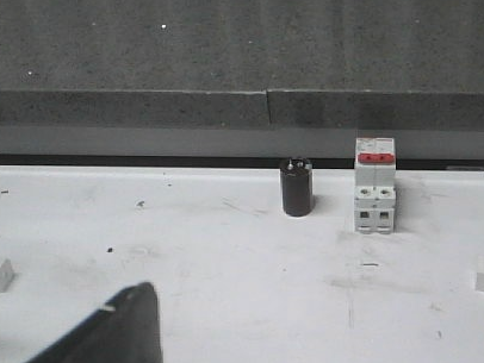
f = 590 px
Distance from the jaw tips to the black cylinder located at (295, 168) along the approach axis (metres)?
~0.396 m
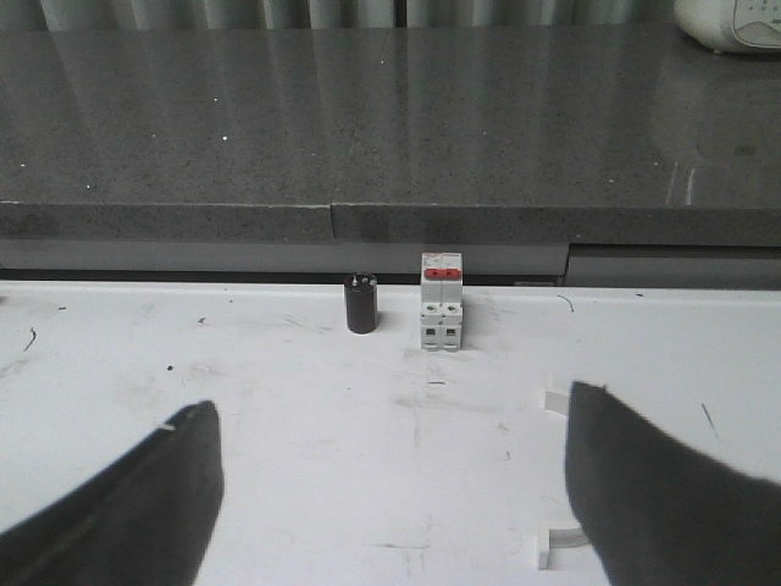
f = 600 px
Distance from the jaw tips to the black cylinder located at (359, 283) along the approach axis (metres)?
~0.395 m
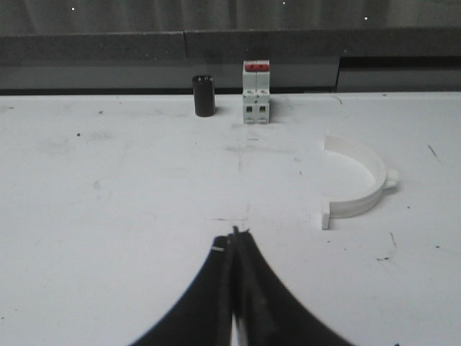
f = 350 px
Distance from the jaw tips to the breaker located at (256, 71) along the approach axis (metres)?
~0.370 m
